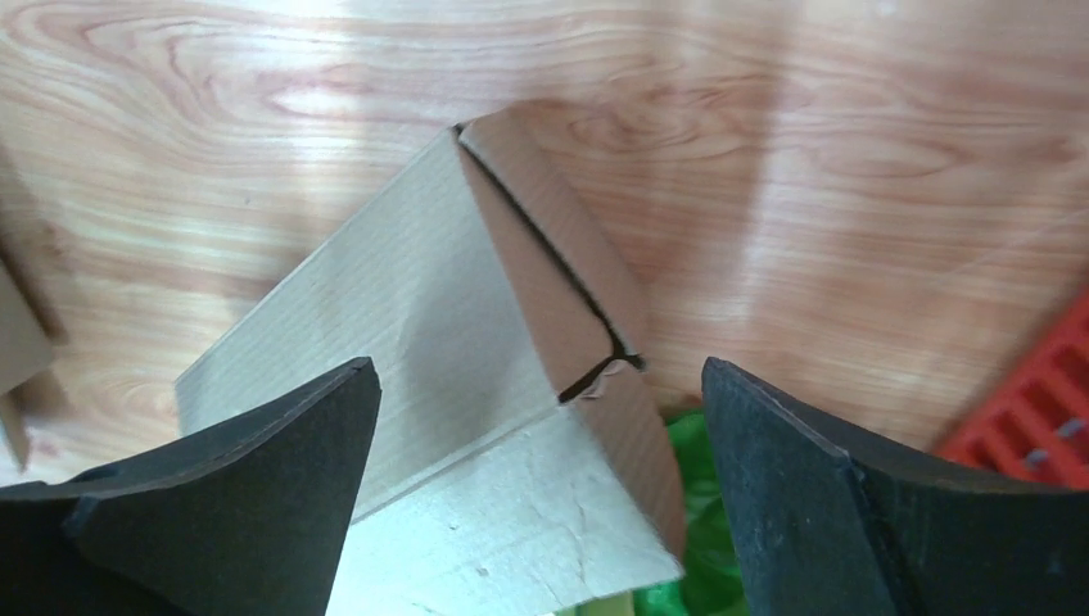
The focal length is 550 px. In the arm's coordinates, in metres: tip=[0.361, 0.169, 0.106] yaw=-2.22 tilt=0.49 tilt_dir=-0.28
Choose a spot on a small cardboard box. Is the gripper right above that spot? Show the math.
Small cardboard box: pixel (470, 285)
Spot straight below the gripper: (516, 371)
Gap right in the picture ~ -0.013 m
Gap up in the picture ~ 0.023 m
Picture right, in the arm's axes = (cos(yaw), sin(yaw)) = (cos(-2.22), sin(-2.22)) = (-0.605, -0.797)
Picture up, in the arm's axes = (-sin(yaw), cos(yaw)) = (0.797, -0.605)
Move = gap right * picture right + gap up * picture up = -0.013 * (-0.605, -0.797) + 0.023 * (0.797, -0.605) = (0.026, -0.004) m
New position = tip + move = (0.361, 0.169) + (0.026, -0.004) = (0.387, 0.165) m
Length of the move = sqrt(0.026**2 + (-0.004)**2) = 0.026 m
Lined up (within 0.02 m)? 0.026 >= 0.02, so no
